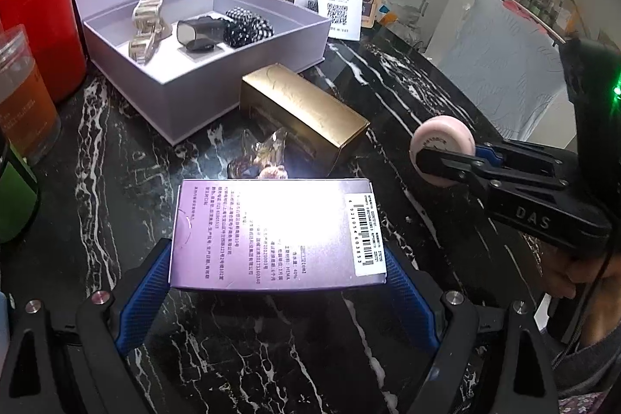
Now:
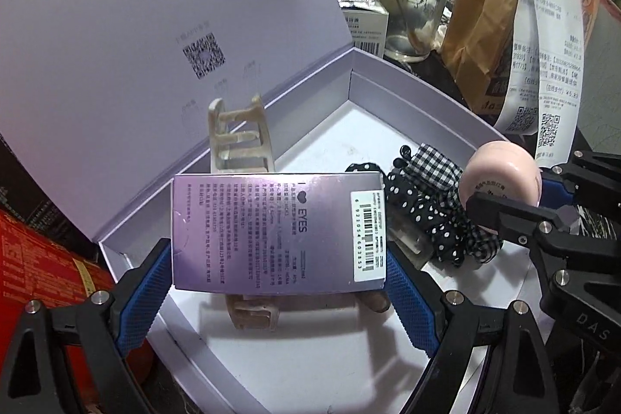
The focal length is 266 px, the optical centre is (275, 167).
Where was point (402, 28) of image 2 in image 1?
out of view
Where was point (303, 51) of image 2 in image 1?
out of view
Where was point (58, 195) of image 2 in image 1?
out of view
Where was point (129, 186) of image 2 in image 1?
[107, 3]
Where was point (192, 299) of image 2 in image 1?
hidden
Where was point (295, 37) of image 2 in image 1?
out of view
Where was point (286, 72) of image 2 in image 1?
out of view
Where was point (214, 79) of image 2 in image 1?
out of view
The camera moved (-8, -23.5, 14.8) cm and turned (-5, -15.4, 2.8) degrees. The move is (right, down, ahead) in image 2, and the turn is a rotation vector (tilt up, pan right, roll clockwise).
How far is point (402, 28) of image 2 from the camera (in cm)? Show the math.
Same point in image 1: out of view, so can't triangulate
Estimated depth ≈ 25.5 cm
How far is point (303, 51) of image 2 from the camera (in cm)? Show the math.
Same point in image 1: out of view, so can't triangulate
Estimated depth ≈ 16.0 cm
